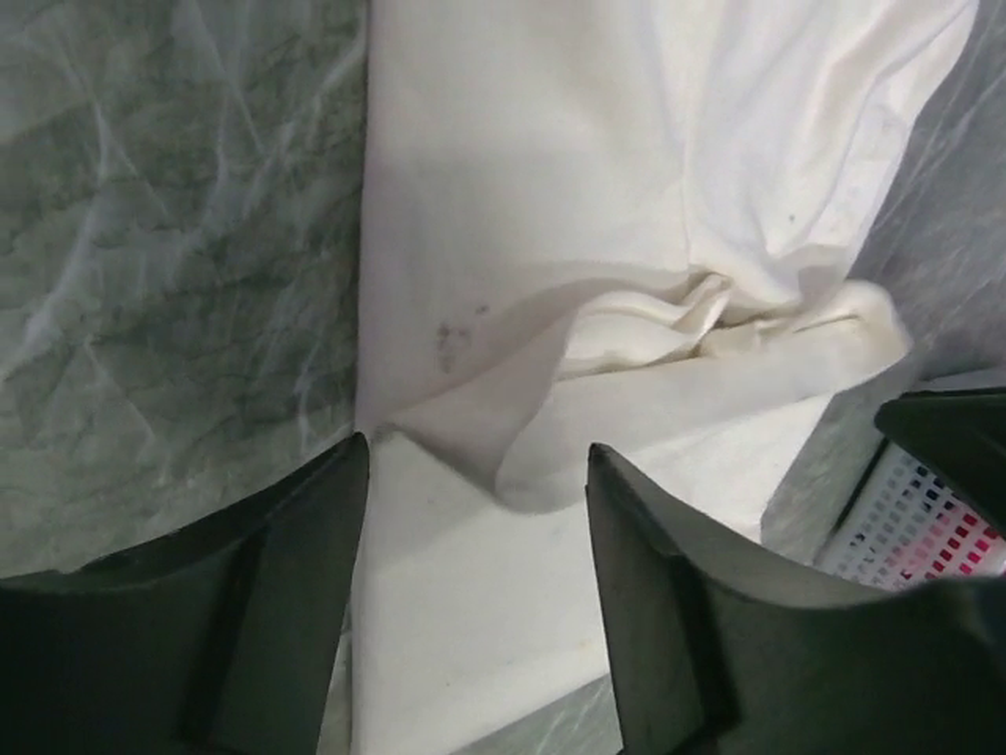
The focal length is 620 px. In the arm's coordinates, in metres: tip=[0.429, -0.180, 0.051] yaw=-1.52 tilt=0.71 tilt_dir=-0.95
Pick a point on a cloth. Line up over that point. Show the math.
Cloth: at (623, 197)
Where the gripper would land: (424, 407)
Offset right in the image ≈ 0.067 m
Offset up in the image ≈ 0.048 m
Image right, in the arm's axes = (cos(yaw), sin(yaw)) = (cos(-1.52), sin(-1.52)) = (0.051, -0.999)
Image up, in the arm's axes = (-sin(yaw), cos(yaw)) = (0.999, 0.051)
Move = offset right × image right + offset up × image up = 0.067 × (0.051, -0.999) + 0.048 × (0.999, 0.051) = (0.051, -0.064) m
New position = tip + move = (0.429, -0.180) + (0.051, -0.064) = (0.480, -0.244) m
Length of the move = √(0.051² + (-0.064)²) = 0.082 m
Lined up before moving (within 0.02 m)? 0.082 ≥ 0.02, so no
